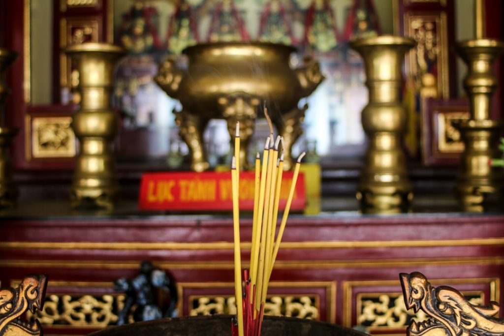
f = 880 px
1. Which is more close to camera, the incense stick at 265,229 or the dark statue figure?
incense stick
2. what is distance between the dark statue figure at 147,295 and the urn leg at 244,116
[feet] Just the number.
1.6
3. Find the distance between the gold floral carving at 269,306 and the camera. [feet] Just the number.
6.3
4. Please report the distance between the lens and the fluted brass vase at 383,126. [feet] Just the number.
6.8
